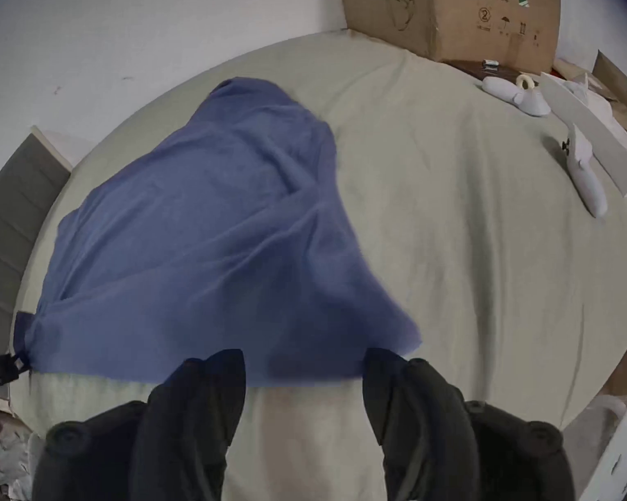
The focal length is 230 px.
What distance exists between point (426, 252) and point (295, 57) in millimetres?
593

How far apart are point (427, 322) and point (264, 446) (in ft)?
0.455

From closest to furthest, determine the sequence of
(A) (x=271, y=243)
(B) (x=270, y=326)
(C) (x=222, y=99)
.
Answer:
(B) (x=270, y=326) → (A) (x=271, y=243) → (C) (x=222, y=99)

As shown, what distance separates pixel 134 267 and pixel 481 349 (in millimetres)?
339

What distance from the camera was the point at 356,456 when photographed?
0.106 metres

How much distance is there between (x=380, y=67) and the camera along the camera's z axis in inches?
13.55

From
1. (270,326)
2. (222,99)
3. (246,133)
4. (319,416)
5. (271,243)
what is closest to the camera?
(319,416)

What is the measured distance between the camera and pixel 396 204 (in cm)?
18.8

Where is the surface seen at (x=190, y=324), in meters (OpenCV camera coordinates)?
(-0.113, 0.068, 0.188)

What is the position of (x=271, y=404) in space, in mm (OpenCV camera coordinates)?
(-27, 103, 131)

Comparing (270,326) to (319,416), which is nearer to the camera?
(319,416)

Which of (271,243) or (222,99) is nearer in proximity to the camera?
(271,243)

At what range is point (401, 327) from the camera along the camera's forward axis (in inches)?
5.62

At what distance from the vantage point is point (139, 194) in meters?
0.284

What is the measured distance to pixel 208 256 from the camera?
217 millimetres

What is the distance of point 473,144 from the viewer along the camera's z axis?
8.18 inches

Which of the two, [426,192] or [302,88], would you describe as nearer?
[426,192]

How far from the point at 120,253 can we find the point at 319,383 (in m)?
0.291

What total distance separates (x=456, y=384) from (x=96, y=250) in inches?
18.38

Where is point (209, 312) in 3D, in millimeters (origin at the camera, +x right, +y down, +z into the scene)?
(-95, 56, 193)

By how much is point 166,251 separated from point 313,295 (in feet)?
0.563

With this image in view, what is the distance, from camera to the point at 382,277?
0.528 ft

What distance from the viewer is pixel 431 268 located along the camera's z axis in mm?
156
